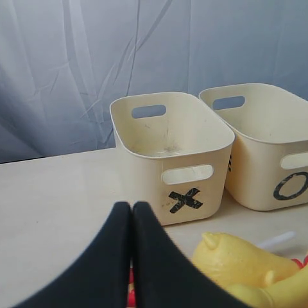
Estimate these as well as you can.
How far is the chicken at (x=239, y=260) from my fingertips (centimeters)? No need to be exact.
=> The chicken at (x=239, y=260) is located 26 centimeters from the end effector's fingertips.
